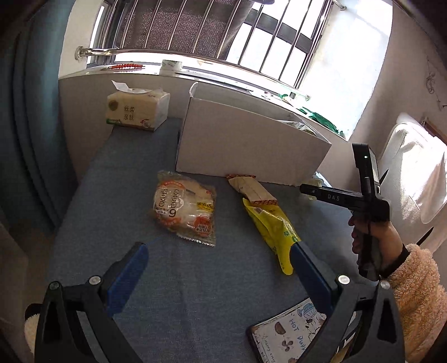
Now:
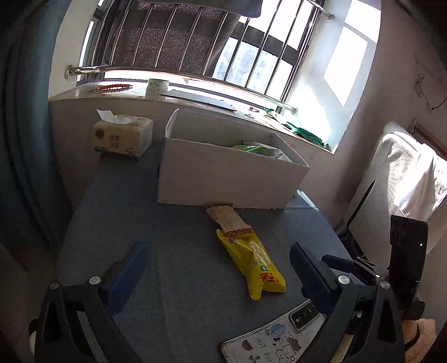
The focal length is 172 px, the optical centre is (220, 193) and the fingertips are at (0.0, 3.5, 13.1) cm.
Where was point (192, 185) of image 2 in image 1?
[216, 153]
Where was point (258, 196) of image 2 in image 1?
[281, 170]
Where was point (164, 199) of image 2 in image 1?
[184, 168]
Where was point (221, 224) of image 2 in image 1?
[246, 193]
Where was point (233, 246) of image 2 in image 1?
[260, 216]
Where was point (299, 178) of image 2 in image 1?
[322, 154]
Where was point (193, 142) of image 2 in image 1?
[218, 104]
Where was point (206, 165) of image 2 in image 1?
[229, 130]
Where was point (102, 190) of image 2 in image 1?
[115, 159]
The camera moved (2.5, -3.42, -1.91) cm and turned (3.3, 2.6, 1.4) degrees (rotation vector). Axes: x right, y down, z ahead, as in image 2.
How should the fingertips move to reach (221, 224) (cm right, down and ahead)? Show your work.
In image 1: (246, 193)
Lens distortion: small
Corrected for the turn = (246, 193) rotated by (-3.3, -2.6, -1.4) degrees = (238, 202)
Disparity in y = 202 − 224 = -22 px
Pixels from centre = 202 − 193 = 9 px
Depth = (focal length × move down − pixels from centre × move ahead) / disparity = (172 × (-3.42) − 9 × (-1.91)) / (-22) = (-588.24 − (-17.19)) / (-22) = -571.05 / (-22) = 26.0 cm
Right of the camera = (x − centre x) × depth / focal length = (221 − 220) × 26.0 / 172 = 0.2 cm
Down from the camera = (y − centre y) × depth / focal length = (224 − 193) × 26.0 / 172 = 4.7 cm
From the fingertips = (right, down, depth) − fingertips = (0.2, 4.7, 26.0) − (0.0, 3.5, 13.1) = (0.2, 1.2, 12.9) cm
Between the fingers? no
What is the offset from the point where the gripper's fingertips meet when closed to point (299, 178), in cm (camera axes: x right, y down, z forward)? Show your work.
In image 1: (322, 154)
Lens distortion: too large to triangulate
Depth by eye ≈ 33.1 cm
Right of the camera ≈ 16.6 cm
Down from the camera ≈ -3.2 cm
From the fingertips = (right, down, depth) − fingertips = (16.6, -3.2, 33.1) − (0.0, 3.5, 13.1) = (16.6, -6.7, 20.0) cm
Between the fingers? no
